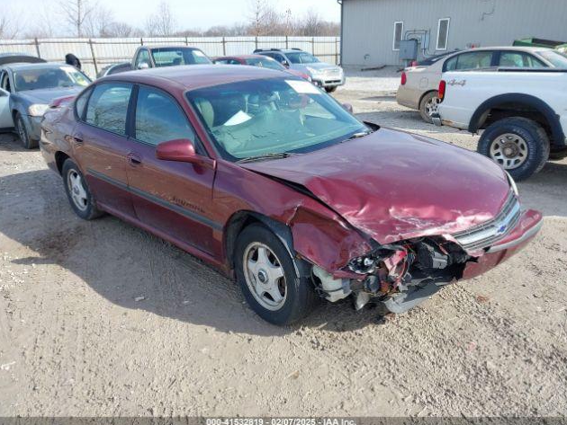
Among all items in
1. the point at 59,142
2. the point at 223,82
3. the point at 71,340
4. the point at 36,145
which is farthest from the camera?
the point at 36,145

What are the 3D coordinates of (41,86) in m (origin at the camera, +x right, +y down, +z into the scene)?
(-5.10, -2.66, 9.61)

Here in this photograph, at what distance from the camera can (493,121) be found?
6.59 metres

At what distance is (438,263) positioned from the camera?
2.72 meters

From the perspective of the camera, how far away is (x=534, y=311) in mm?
3263

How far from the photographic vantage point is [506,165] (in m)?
6.12

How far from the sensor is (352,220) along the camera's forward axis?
259 centimetres

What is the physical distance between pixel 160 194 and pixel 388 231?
2.03 m

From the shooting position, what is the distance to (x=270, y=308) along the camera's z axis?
321 centimetres

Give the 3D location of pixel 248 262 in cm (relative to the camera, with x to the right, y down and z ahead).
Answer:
(-25, 36, 326)

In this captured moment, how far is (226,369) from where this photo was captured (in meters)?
2.87

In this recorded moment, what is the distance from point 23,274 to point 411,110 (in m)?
10.8

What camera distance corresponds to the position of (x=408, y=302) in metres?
2.87

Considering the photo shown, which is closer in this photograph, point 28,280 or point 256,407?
point 256,407

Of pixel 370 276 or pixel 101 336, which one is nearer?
pixel 370 276

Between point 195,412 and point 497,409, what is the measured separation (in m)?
1.65

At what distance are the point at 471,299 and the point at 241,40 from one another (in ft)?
95.4

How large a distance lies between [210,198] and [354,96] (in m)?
13.7

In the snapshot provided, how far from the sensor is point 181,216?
11.9 feet

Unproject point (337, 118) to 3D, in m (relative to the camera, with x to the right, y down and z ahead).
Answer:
(0.50, -0.86, 4.15)

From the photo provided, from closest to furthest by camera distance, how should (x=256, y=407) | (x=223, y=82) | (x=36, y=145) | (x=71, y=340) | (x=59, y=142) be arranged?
(x=256, y=407)
(x=71, y=340)
(x=223, y=82)
(x=59, y=142)
(x=36, y=145)

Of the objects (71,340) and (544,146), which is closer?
(71,340)

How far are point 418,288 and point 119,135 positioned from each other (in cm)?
297
